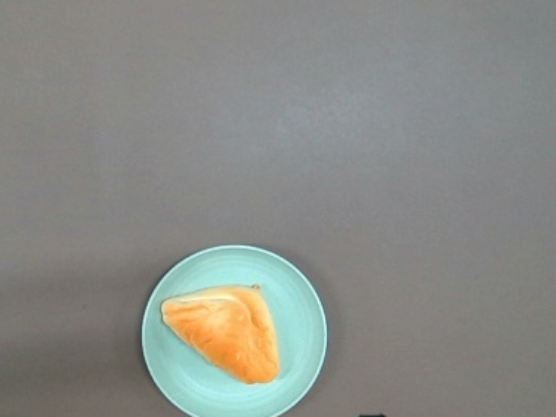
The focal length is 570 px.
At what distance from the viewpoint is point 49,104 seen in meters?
0.603

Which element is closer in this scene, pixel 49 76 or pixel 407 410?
pixel 49 76

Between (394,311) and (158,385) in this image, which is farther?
(394,311)

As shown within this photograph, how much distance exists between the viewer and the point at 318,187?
24.96 inches

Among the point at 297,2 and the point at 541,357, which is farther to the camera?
the point at 541,357

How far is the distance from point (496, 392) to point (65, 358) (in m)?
0.489

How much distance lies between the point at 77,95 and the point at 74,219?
13.6 centimetres

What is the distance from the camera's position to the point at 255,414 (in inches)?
24.52

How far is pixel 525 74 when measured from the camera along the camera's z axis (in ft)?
2.128

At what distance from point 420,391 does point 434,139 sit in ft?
0.929

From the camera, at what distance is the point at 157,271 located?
2.042 ft

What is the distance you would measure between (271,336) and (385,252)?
6.19 inches

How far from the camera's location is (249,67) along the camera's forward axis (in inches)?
24.44

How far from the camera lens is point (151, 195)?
61.8 centimetres

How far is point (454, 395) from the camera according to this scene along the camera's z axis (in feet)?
2.165

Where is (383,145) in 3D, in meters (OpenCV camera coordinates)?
(0.115, -0.069, 0.638)

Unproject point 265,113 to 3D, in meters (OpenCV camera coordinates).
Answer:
(-0.015, -0.104, 0.625)

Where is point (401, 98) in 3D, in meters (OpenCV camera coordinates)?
(0.134, -0.120, 0.638)

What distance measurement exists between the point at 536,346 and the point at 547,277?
3.16 inches

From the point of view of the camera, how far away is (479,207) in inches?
25.64

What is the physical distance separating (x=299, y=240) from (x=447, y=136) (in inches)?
7.81
